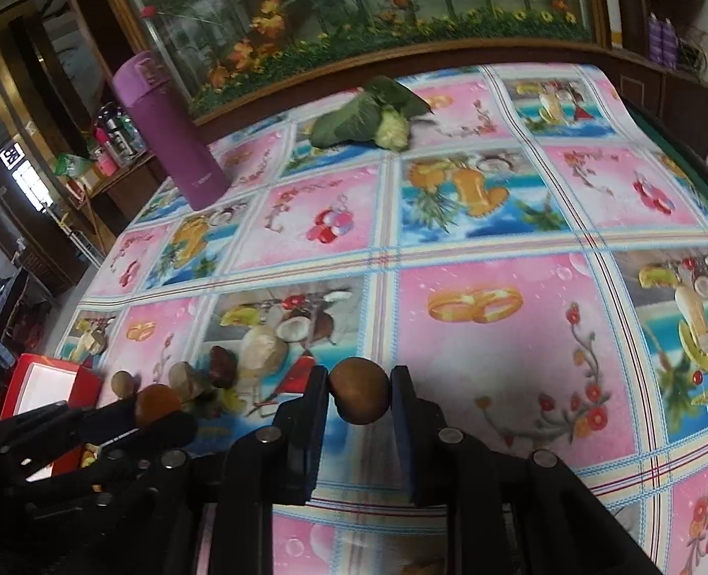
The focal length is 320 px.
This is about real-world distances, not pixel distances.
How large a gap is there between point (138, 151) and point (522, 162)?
1745 mm

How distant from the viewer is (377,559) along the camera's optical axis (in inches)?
3.89

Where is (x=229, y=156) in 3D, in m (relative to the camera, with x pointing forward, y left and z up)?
(0.444, 0.197, 0.209)

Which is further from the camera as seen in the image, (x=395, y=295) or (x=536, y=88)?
(x=536, y=88)

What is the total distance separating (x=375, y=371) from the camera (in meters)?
0.112

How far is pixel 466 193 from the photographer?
0.761 ft

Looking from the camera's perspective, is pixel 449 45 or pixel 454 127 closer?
pixel 454 127

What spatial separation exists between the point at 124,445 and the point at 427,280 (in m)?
0.185

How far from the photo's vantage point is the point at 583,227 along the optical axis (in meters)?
0.176

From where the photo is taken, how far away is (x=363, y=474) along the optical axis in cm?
12.8

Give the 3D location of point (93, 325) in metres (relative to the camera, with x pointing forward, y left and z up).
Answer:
(0.297, 0.330, -0.045)

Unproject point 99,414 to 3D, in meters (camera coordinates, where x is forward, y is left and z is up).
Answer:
(0.113, 0.133, -0.064)

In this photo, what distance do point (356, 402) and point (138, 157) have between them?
1.685m

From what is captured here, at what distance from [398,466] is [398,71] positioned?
1160 millimetres

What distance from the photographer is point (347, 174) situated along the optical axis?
304 millimetres

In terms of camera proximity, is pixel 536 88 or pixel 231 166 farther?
pixel 231 166

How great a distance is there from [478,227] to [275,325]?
6.04 inches

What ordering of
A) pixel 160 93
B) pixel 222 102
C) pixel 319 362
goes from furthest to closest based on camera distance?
pixel 222 102 → pixel 160 93 → pixel 319 362

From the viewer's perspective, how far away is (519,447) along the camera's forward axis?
4.46 inches

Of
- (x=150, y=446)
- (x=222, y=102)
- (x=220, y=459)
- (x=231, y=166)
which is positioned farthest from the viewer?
(x=222, y=102)

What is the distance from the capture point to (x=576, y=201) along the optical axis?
193 millimetres

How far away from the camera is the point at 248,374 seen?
18.5cm

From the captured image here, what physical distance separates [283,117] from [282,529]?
0.505m
